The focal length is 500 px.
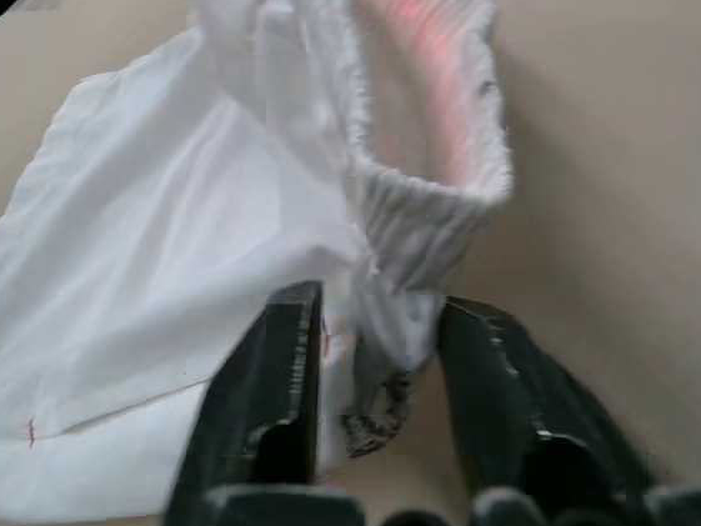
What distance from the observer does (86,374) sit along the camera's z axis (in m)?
0.166

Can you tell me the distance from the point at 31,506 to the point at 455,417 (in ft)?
0.503

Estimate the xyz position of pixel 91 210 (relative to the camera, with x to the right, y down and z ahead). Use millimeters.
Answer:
(-122, -25, 229)

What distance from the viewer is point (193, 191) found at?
206mm

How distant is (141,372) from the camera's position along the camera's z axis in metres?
0.159

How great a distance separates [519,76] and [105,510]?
0.191 m

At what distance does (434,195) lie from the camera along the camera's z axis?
0.069 m

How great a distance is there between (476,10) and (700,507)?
0.303 feet

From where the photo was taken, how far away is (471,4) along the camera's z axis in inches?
4.06

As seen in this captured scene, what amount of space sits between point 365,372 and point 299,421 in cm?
3.0

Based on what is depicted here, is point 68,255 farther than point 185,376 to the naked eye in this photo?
Yes

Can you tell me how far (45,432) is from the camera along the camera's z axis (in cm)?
16.1

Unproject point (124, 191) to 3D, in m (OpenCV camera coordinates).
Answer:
(-0.105, -0.033, 0.228)

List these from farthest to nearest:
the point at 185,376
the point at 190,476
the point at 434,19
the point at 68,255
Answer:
the point at 68,255, the point at 185,376, the point at 434,19, the point at 190,476

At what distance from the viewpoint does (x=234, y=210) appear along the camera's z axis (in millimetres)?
187

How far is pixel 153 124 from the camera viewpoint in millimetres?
242

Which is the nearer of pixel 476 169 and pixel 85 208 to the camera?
pixel 476 169

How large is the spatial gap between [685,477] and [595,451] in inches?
2.25

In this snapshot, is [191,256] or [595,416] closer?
[595,416]

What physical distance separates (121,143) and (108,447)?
0.157m

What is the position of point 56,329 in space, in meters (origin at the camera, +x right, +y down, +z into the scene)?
(-0.116, 0.026, 0.191)

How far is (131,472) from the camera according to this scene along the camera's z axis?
0.140 m

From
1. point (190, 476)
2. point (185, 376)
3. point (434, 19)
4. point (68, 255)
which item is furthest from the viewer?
point (68, 255)
